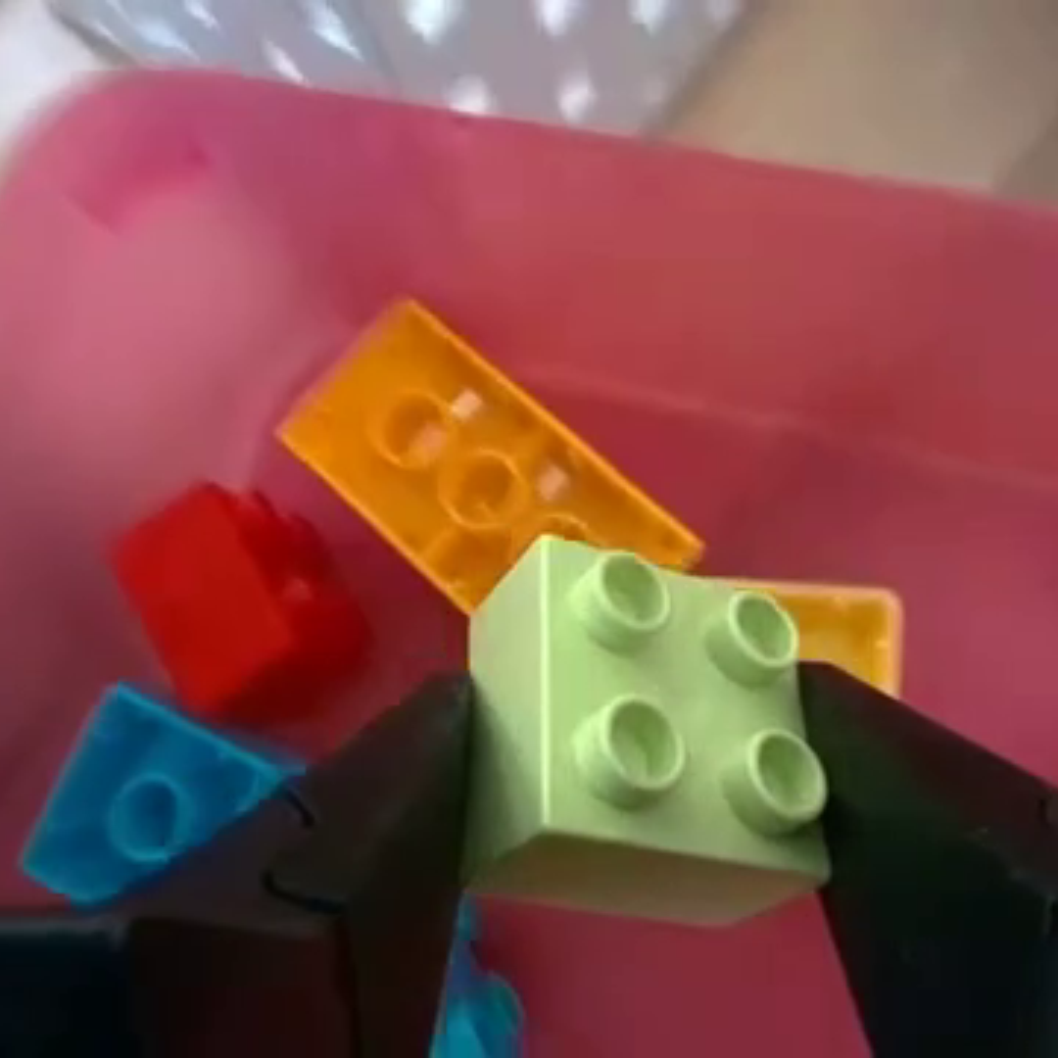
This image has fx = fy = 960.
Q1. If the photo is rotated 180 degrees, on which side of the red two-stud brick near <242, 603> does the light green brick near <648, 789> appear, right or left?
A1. left

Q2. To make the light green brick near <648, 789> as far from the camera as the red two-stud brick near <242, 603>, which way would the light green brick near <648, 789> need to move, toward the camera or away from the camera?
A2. away from the camera

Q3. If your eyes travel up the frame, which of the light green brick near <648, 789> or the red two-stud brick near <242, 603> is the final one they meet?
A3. the red two-stud brick

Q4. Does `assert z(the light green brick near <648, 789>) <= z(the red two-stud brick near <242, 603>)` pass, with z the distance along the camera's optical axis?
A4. yes

